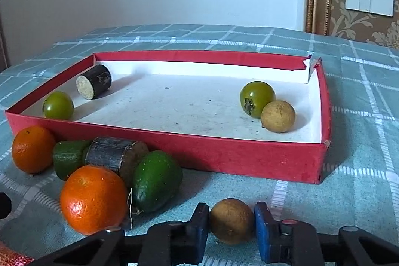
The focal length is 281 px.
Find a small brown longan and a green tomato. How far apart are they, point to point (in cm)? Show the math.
Small brown longan: at (231, 221), depth ≈ 12.6 cm
Green tomato: at (58, 105), depth ≈ 24.9 cm
Offset across the image ≈ 19.4 cm
Depth offset = 24.9 − 12.6 = 12.3 cm
Total distance = √(offset across the image² + depth offset²) = √(19.4² + 12.3²) = 23.0 cm
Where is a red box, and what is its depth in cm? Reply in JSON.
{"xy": [244, 156], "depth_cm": 18.8}
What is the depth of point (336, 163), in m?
0.214
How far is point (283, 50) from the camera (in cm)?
46.5
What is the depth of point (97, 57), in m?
0.373
